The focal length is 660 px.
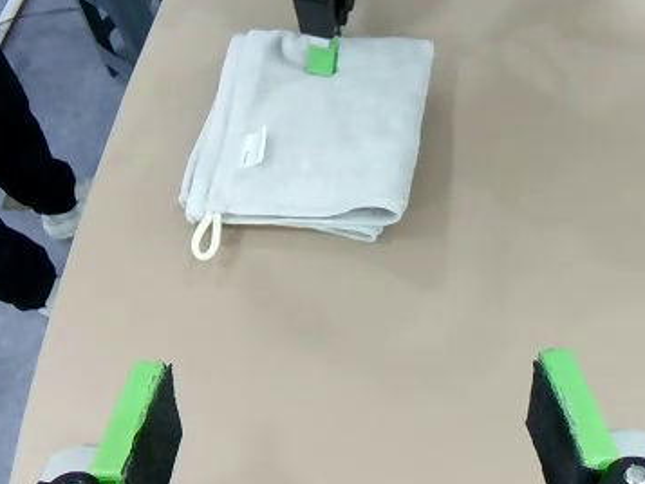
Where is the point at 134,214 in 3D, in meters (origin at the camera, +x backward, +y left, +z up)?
(-0.528, 0.155, 0.022)

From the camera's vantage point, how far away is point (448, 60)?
536mm

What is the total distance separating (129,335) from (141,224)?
0.093 meters

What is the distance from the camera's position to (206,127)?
1.764ft

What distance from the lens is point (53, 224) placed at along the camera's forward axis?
152.4 centimetres

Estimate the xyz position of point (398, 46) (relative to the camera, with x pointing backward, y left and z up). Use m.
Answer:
(-0.520, -0.062, 0.161)

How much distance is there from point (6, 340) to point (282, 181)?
1.305 metres

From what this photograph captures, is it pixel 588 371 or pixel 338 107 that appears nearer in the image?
pixel 588 371

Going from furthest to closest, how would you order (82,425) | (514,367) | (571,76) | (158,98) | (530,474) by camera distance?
(158,98) > (571,76) > (82,425) > (514,367) > (530,474)

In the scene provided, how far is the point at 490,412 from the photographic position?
41.8 centimetres

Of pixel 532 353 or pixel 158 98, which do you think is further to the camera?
pixel 158 98

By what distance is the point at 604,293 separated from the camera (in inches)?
17.14

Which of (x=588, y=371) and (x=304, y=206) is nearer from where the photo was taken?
(x=588, y=371)

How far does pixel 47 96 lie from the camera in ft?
5.939

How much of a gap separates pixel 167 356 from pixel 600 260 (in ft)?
1.062

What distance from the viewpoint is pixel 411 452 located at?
1.368 feet

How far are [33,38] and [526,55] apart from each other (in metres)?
1.866

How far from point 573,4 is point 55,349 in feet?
1.762

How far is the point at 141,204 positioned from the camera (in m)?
0.529

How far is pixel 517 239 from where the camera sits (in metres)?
0.463

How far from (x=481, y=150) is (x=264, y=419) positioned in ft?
0.850

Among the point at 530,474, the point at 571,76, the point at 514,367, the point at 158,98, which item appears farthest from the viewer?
the point at 158,98

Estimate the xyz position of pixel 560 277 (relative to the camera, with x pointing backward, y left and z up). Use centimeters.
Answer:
(-44.5, -16.9, -2.7)
